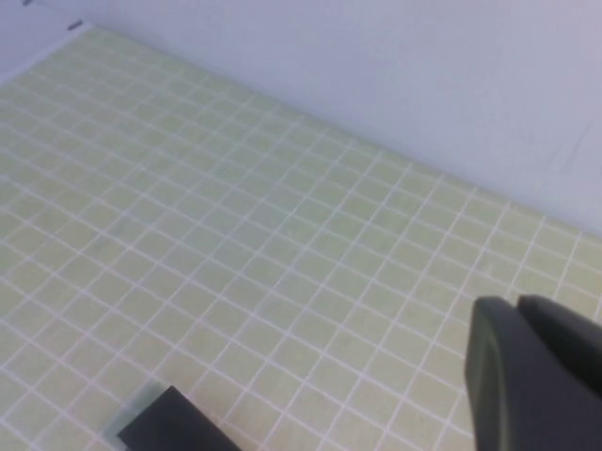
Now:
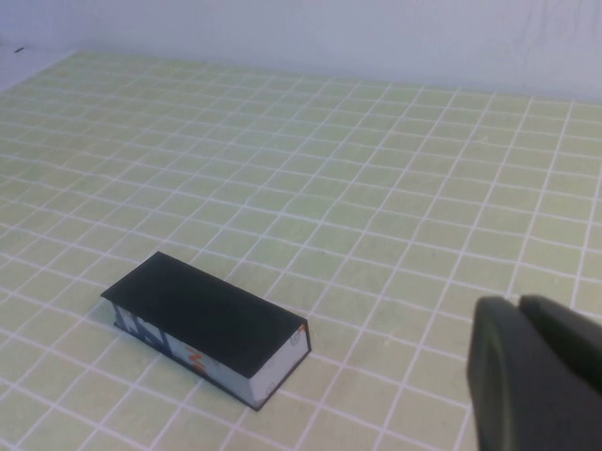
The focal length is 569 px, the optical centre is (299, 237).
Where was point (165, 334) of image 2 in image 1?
out of view
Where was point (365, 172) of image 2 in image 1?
[371, 291]
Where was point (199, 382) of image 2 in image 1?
out of view
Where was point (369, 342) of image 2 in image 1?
out of view
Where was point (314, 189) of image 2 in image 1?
[321, 304]
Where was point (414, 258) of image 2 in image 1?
[402, 419]
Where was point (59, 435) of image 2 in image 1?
out of view
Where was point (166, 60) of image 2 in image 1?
[187, 67]
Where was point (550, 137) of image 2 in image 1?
[549, 282]
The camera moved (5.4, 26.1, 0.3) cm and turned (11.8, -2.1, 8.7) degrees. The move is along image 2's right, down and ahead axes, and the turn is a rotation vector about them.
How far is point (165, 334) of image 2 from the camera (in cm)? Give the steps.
Same point in image 1: out of view, so can't triangulate
Depth ≈ 42.9 cm
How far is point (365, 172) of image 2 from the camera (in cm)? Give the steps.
Same point in image 1: (371, 291)
Lens distortion: small
Without the rotation = (371, 291) rotated by (-11.8, 2.1, -8.7) degrees = (412, 400)
Disparity in y = 400 − 172 = 228 px
Pixels from centre = 400 − 237 = 163 px
Depth = (focal length × move down − pixels from centre × move ahead) ÷ disparity = (569 × 26.1 − 163 × 0.3) ÷ 228 = (14850.9 − 48.9) ÷ 228 = 14802 ÷ 228 = 64.9 cm
